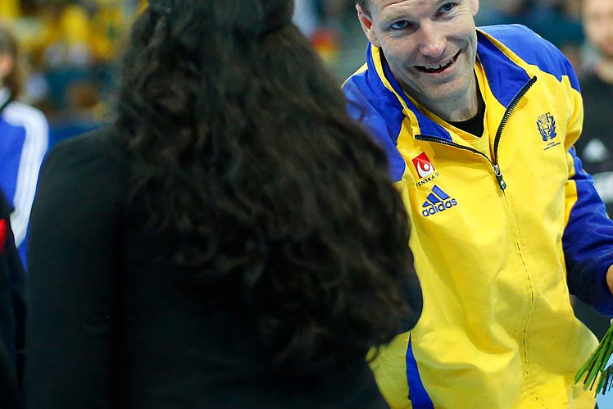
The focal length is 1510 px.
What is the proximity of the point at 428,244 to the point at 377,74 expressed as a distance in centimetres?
38

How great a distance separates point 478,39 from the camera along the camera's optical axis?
3.20 metres

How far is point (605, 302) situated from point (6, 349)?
1208 millimetres

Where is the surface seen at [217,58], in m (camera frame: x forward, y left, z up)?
(2.12, 0.12, 0.20)

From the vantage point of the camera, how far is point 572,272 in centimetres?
312

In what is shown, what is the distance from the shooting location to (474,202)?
294cm

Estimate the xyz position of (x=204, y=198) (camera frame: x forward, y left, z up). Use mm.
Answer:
(2066, 137, 8)

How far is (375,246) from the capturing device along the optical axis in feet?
7.05

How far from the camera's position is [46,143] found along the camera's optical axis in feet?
17.7

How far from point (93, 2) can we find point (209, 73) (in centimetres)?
1278

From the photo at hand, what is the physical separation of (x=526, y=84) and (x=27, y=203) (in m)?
2.72

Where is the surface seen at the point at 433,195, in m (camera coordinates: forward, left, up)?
(2.93, -0.25, 0.02)

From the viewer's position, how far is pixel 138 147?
2.11 metres

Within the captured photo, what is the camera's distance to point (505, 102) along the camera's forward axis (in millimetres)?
3052

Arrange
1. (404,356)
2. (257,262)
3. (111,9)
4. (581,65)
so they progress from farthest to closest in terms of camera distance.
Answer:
(111,9), (581,65), (404,356), (257,262)

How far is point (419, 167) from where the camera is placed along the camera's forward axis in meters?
2.96

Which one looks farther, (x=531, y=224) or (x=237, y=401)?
(x=531, y=224)

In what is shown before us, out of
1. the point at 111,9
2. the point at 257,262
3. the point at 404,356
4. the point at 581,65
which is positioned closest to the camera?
the point at 257,262

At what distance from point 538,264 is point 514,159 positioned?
0.22 meters

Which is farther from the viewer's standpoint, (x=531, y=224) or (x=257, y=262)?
(x=531, y=224)

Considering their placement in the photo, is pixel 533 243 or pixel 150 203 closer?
pixel 150 203

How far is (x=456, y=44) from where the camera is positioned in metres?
2.93

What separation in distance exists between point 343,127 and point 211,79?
0.65 feet
